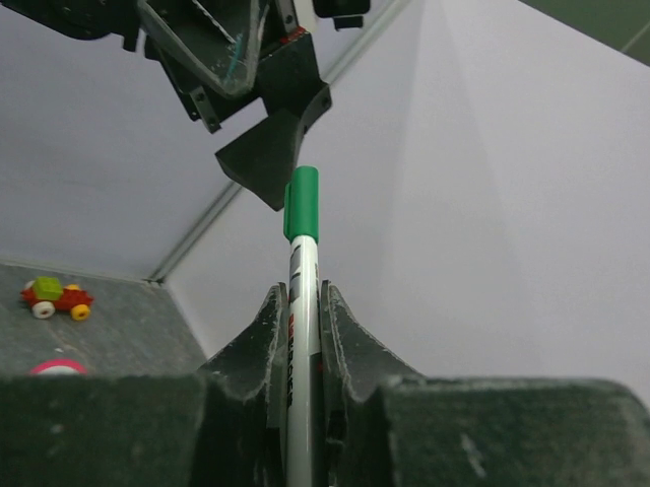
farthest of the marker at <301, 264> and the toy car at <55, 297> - The toy car
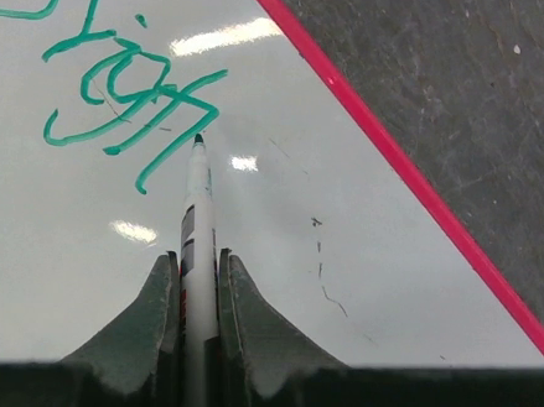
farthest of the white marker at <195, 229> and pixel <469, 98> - Pixel <469, 98>
